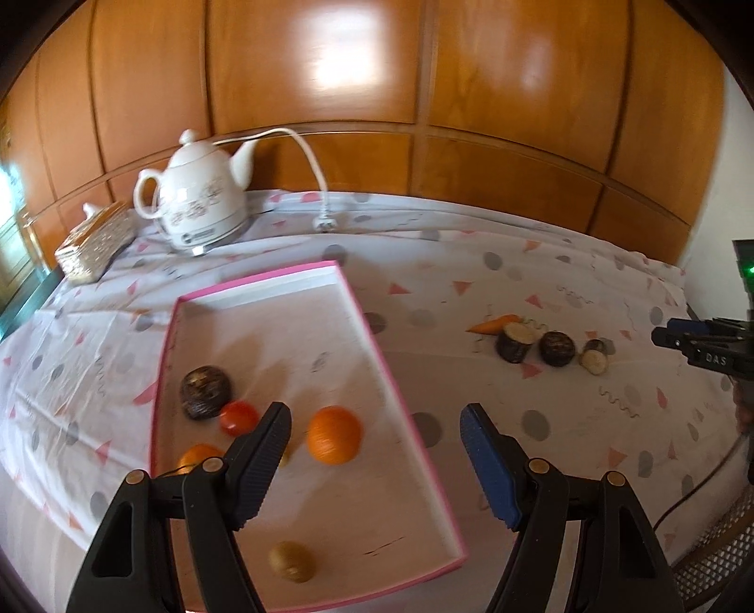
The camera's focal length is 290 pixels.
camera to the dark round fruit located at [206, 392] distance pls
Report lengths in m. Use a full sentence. Relative to the camera, the dark round fruit located at [206, 392] sits at a depth of 0.195 m.
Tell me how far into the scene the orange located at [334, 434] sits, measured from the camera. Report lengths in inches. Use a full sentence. The camera sees the orange located at [334, 434] at a depth of 6.7 in.
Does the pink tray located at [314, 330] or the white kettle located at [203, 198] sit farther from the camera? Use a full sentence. Checking the pink tray located at [314, 330] against the white kettle located at [203, 198], the farther from the camera turns out to be the white kettle.
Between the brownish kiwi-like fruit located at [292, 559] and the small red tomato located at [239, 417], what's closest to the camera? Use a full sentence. Looking at the brownish kiwi-like fruit located at [292, 559] and the small red tomato located at [239, 417], the camera sits closer to the brownish kiwi-like fruit.
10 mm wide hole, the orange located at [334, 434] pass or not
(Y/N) N
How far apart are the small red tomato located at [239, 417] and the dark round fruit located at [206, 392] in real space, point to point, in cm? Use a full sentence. The direct distance between the small red tomato located at [239, 417] and the dark round fruit located at [206, 392] works out to 3.8 cm.
